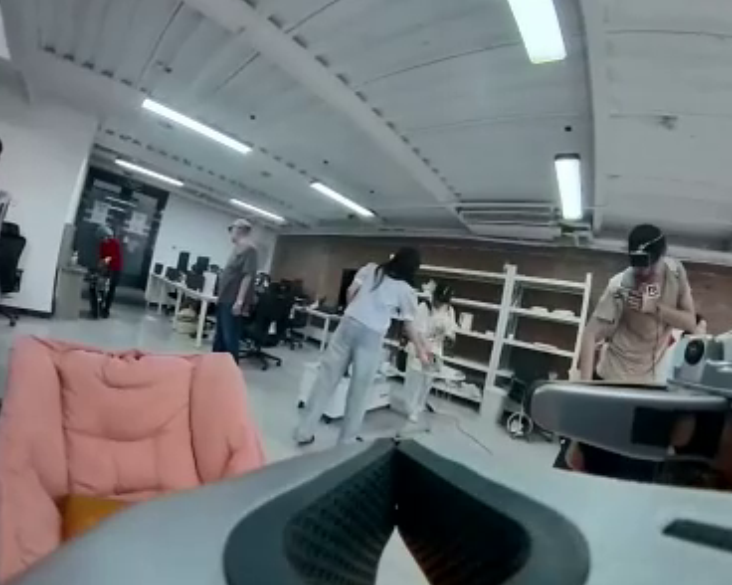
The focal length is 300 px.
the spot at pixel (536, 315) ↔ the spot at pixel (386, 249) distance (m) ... 2.6
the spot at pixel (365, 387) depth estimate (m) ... 2.1
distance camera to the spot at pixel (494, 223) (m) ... 4.0
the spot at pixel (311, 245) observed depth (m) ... 5.8
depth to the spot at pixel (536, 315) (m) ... 3.6
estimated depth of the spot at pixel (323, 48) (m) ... 1.9
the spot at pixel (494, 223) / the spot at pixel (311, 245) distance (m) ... 3.4
